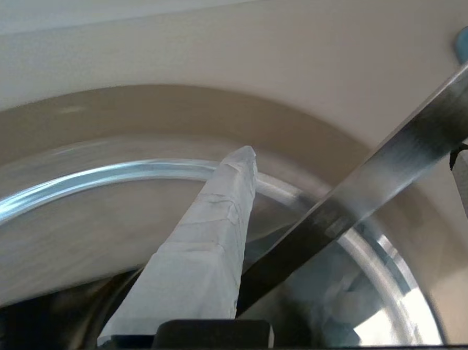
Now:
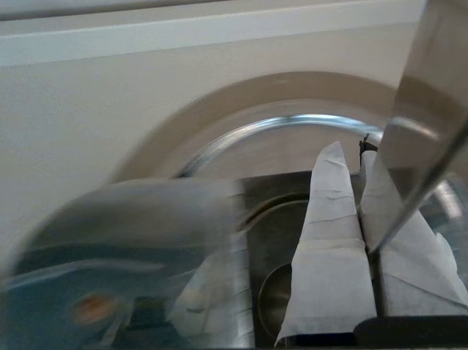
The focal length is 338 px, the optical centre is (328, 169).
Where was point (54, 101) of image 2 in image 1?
out of view
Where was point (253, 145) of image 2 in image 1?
[22, 227]
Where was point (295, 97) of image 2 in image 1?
[100, 125]
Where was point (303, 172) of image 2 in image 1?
[128, 263]
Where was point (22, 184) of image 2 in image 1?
out of view
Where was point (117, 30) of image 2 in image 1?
out of view
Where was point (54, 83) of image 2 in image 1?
out of view
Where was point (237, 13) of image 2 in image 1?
out of view
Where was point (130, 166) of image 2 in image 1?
out of view
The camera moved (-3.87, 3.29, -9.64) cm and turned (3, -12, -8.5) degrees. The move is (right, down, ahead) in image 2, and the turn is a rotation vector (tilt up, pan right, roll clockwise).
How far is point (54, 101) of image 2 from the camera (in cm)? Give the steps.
In image 1: out of view, so can't triangulate
Depth ≈ 25.2 cm
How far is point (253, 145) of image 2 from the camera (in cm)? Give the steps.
In image 1: (22, 227)
Lens distortion: small
Corrected for the turn = (22, 227) rotated by (-3, 12, 8.5) degrees = (125, 201)
Parallax in x = 125 - 253 = -128 px
Pixels from centre = 125 - 328 = -203 px
Depth = (focal length · move right - pixels from centre · move ahead) / parallax = (338 · (-3.87) - (-203) · (-9.64)) / (-128) = (-1308.06 - 1956.92) / (-128) = -3264.98 / (-128) = 25.5 cm
